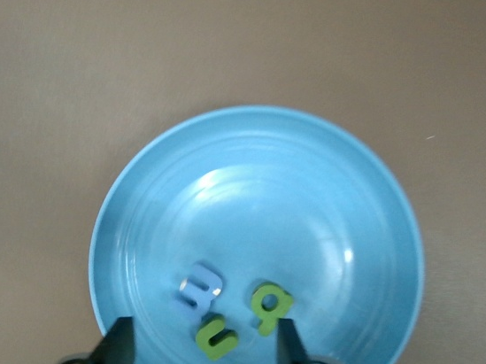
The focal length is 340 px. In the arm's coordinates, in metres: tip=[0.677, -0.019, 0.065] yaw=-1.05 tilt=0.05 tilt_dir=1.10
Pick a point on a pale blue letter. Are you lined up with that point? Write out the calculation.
Pale blue letter: at (201, 287)
Where the gripper would land: (212, 306)
Gap right in the picture ≈ -0.008 m
Gap up in the picture ≈ 0.013 m
Picture right, in the arm's axes = (cos(yaw), sin(yaw)) = (cos(-1.05), sin(-1.05)) = (0.498, -0.867)
Picture up, in the arm's axes = (-sin(yaw), cos(yaw)) = (0.867, 0.498)
Move = gap right · picture right + gap up · picture up = -0.008 · (0.498, -0.867) + 0.013 · (0.867, 0.498) = (0.007, 0.013) m
New position = tip + move = (0.677, -0.019) + (0.007, 0.013) = (0.684, -0.006) m
Length of the move = √(0.007² + 0.013²) = 0.015 m
Lined up (within 0.02 m)? 0.015 < 0.02, so yes
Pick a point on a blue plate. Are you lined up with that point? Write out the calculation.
Blue plate: at (294, 203)
Where the gripper would land: (212, 306)
Gap right in the picture ≈ 0.053 m
Gap up in the picture ≈ 0.066 m
Picture right, in the arm's axes = (cos(yaw), sin(yaw)) = (cos(-1.05), sin(-1.05)) = (0.498, -0.867)
Picture up, in the arm's axes = (-sin(yaw), cos(yaw)) = (0.867, 0.498)
Move = gap right · picture right + gap up · picture up = 0.053 · (0.498, -0.867) + 0.066 · (0.867, 0.498) = (0.084, -0.013) m
New position = tip + move = (0.677, -0.019) + (0.084, -0.013) = (0.761, -0.032) m
Length of the move = √(0.084² + (-0.013)²) = 0.085 m
Lined up (within 0.02 m)? 0.085 ≥ 0.02, so no
